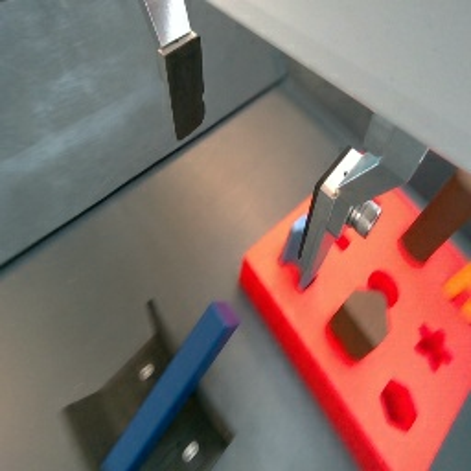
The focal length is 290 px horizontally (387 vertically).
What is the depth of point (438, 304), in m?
0.33
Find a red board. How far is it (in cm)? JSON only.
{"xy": [425, 350], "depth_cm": 31.8}
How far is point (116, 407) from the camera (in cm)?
29.4
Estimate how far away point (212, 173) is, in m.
0.45
